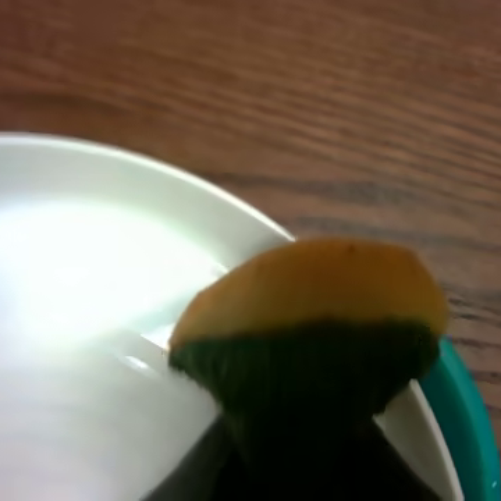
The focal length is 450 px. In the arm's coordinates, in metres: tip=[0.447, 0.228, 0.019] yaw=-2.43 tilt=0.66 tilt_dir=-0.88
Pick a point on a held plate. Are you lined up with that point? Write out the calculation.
Held plate: at (18, 306)
Going straight down, the gripper lands at: (290, 403)
Error right in the picture ≈ -0.063 m
Error up in the picture ≈ 0.023 m
Picture right, in the arm's axes = (cos(yaw), sin(yaw)) = (cos(-2.43), sin(-2.43)) = (-0.757, -0.653)
Picture up, in the arm's axes = (-sin(yaw), cos(yaw)) = (0.653, -0.757)
Move = error right × picture right + error up × picture up = -0.063 × (-0.757, -0.653) + 0.023 × (0.653, -0.757) = (0.063, 0.024) m
New position = tip + move = (0.447, 0.228) + (0.063, 0.024) = (0.510, 0.252) m
Length of the move = √(0.063² + 0.024²) = 0.067 m
Lined up (within 0.02 m)? 0.067 ≥ 0.02, so no
